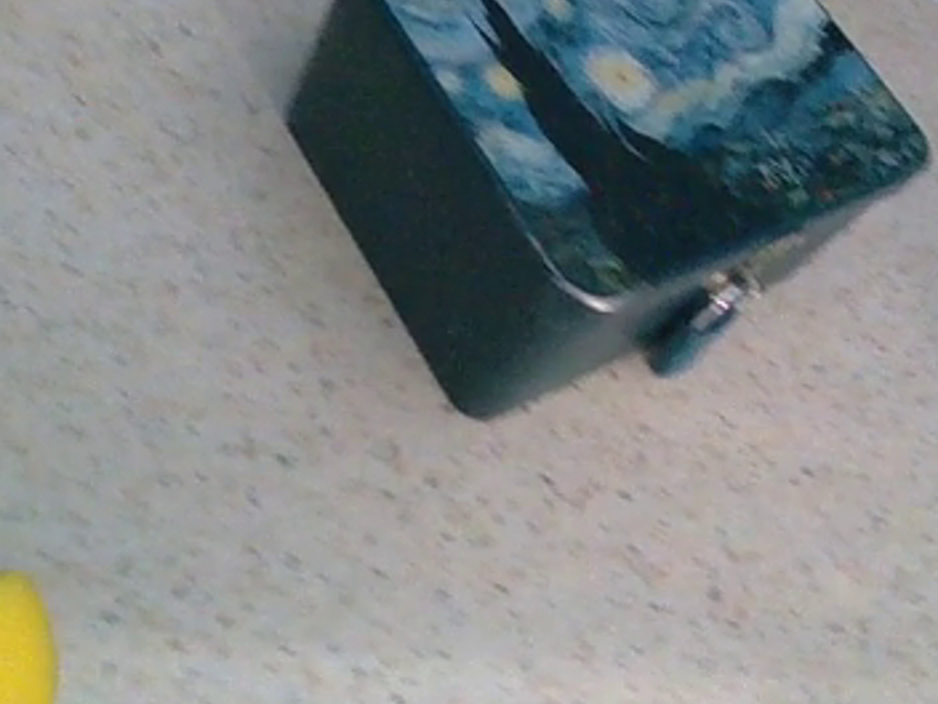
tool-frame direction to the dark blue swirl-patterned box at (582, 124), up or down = down
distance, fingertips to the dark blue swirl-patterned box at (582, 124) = 200 mm
